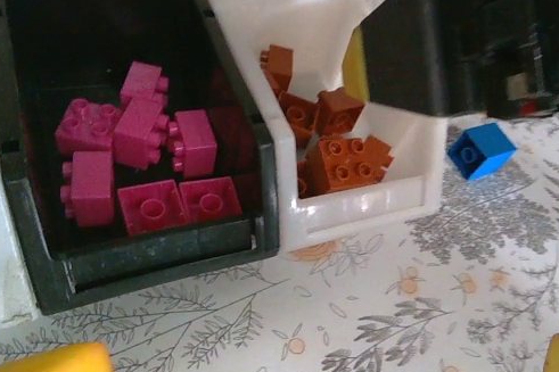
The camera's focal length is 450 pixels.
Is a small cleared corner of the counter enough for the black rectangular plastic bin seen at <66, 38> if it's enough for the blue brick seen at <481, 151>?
No.
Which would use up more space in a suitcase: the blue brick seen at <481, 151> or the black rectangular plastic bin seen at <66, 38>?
The black rectangular plastic bin.
